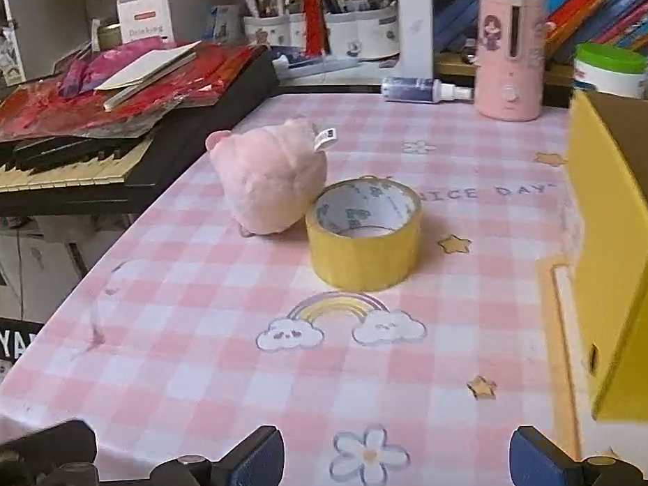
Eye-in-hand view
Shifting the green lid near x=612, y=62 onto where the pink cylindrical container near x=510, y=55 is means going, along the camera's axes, 12.1 cm to the left, 0.7 cm up and 2.3 cm forward.
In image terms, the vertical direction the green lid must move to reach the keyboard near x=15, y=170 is down.
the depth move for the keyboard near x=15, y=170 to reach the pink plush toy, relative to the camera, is closer
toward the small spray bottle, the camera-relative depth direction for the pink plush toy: farther
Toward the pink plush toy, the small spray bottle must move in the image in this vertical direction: down.
